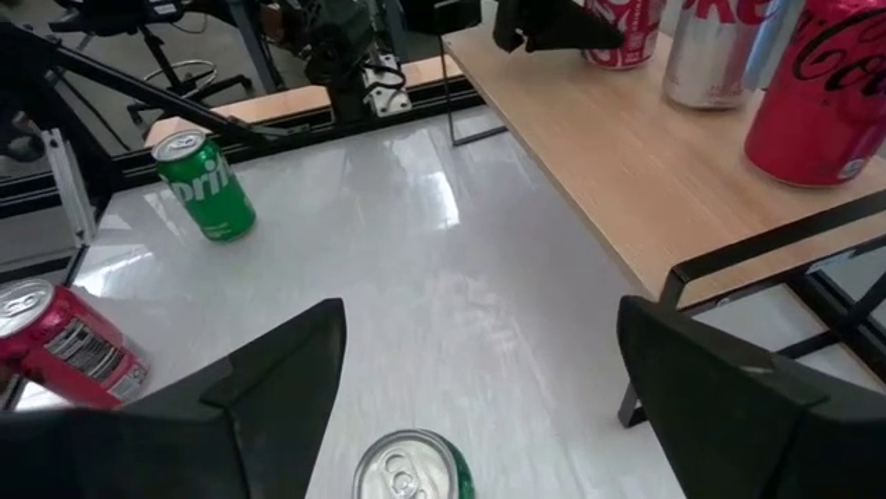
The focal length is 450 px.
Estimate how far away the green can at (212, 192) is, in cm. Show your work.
Real size ≈ 13.1 cm
Edges: (169, 136), (243, 233)
Size in the image = sqrt((243 - 169)^2 + (233 - 136)^2) = 122 px
Distance from the camera = focal length * real size / size in the image = 450 * 13.1 / 122 = 48.3 cm
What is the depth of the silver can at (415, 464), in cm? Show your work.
Real size ≈ 5.5 cm
Edges: (359, 464), (465, 464)
Size in the image = 465 - 359 = 106 px
Distance from the camera = focal length * real size / size in the image = 450 * 5.5 / 106 = 23.3 cm
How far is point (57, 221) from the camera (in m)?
0.625
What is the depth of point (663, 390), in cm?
8.9
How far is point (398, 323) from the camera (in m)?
0.435
